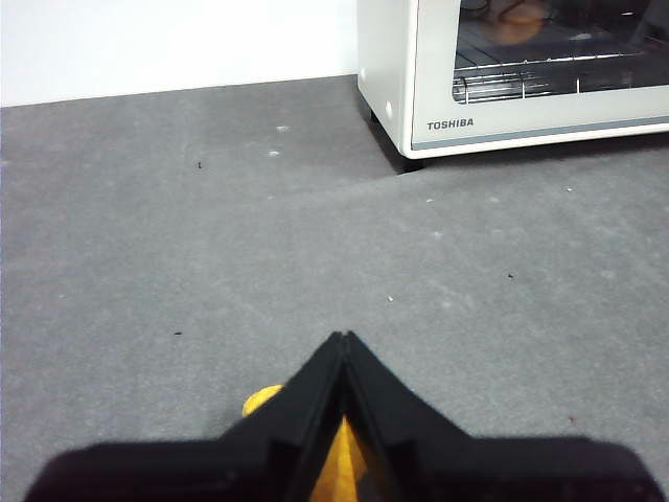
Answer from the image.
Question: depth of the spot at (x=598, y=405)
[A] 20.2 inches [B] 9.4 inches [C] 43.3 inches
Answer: [B] 9.4 inches

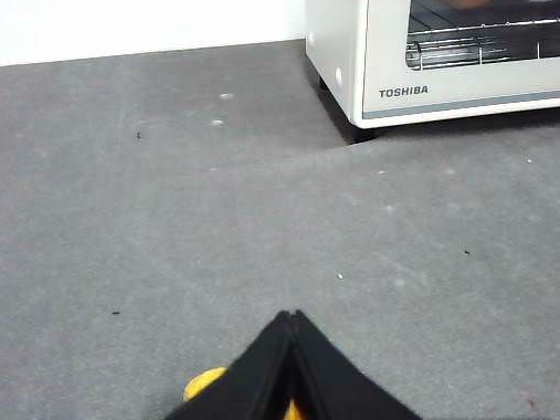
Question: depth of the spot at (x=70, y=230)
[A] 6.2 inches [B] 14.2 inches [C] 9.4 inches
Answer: [B] 14.2 inches

